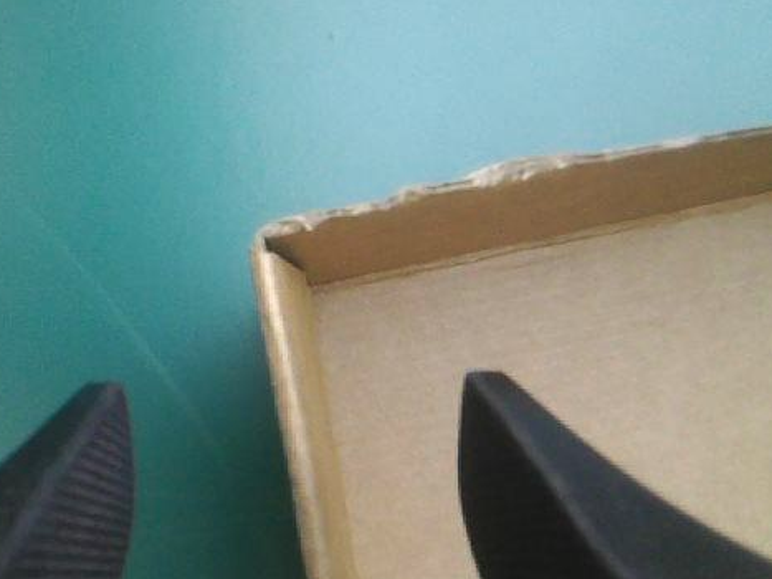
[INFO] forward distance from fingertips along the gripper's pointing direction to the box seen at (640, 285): 8.7 cm
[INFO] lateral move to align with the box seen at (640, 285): 8.9 cm right
